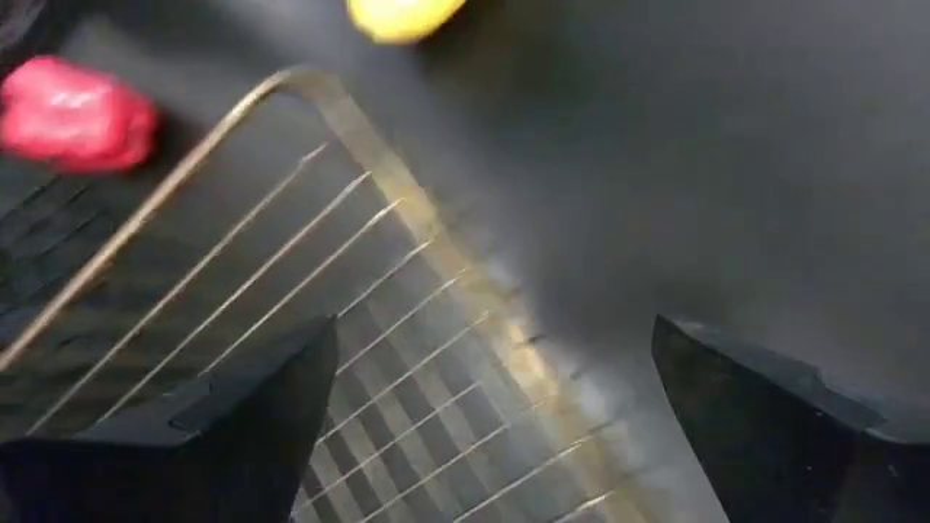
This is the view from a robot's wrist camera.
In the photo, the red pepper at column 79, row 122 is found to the left of the gripper.
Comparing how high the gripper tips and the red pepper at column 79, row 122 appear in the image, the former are lower.
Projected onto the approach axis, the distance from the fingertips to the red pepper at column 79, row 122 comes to 20.7 centimeters.
